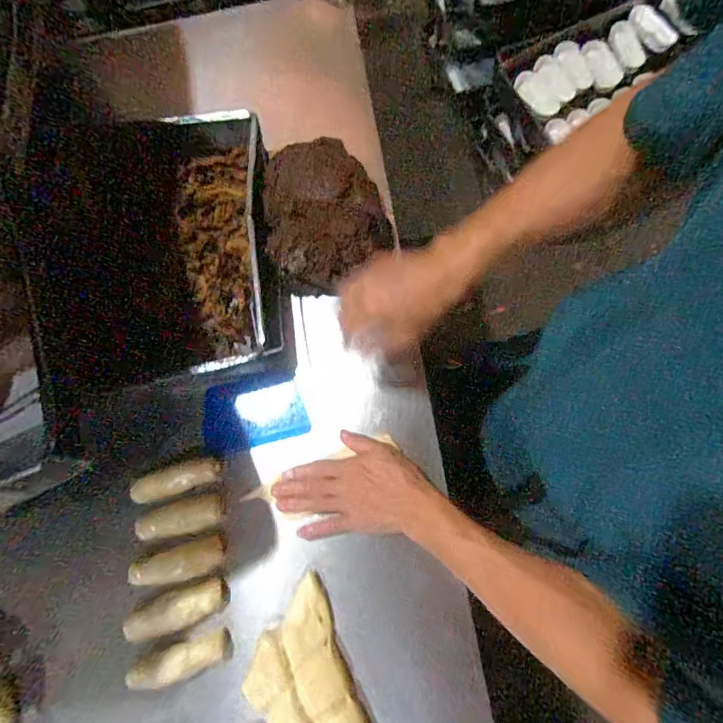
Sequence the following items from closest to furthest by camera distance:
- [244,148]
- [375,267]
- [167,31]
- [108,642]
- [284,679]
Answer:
[375,267] < [284,679] < [108,642] < [244,148] < [167,31]

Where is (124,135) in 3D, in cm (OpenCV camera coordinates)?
(-31.2, -29.8, 55.6)

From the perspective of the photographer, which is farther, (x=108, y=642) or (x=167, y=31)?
(x=167, y=31)

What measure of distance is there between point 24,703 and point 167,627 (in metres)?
0.172

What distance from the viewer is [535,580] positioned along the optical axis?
35.0 cm

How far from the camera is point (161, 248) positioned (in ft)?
1.806

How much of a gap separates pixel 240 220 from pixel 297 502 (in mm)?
377

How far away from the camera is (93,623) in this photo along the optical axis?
47.9 centimetres

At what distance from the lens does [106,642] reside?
18.77 inches

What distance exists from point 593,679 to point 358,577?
240 millimetres

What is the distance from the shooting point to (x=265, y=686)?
42.3 centimetres

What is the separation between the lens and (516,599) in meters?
0.352

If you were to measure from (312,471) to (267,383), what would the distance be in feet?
0.408

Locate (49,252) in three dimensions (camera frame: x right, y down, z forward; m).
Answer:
(-0.375, -0.131, 0.507)

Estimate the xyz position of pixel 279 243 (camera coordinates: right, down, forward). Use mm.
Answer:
(-103, -148, 529)

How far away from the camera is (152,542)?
1.567 feet

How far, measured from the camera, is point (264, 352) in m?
0.479

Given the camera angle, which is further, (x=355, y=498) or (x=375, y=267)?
(x=355, y=498)

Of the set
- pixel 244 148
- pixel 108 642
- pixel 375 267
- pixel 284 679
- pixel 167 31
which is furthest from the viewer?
pixel 167 31

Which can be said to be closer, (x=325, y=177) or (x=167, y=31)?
(x=325, y=177)

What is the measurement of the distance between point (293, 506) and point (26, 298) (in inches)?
15.36

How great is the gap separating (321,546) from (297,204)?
41.7 centimetres

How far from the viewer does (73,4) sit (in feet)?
2.054
